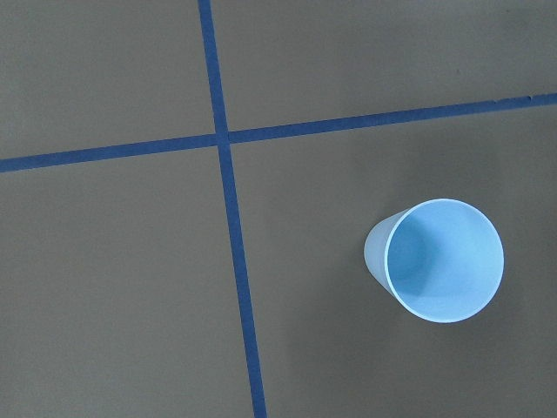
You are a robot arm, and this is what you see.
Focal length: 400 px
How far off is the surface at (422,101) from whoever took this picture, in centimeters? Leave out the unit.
34.0
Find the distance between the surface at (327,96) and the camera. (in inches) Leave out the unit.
13.2
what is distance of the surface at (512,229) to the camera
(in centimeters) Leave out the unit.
34.3
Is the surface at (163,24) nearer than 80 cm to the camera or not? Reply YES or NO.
YES
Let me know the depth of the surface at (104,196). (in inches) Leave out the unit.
12.5
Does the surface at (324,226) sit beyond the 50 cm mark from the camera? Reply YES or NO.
NO
